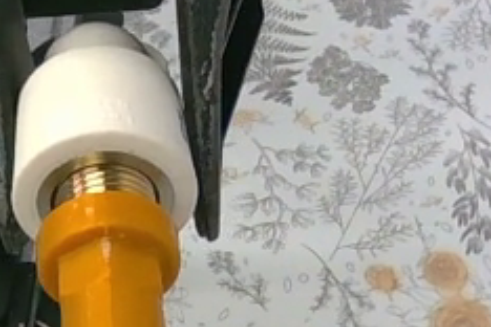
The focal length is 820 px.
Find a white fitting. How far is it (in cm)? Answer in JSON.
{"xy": [99, 95], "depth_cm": 15.8}
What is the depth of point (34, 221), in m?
0.163
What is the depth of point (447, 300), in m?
0.493
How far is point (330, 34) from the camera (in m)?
0.641
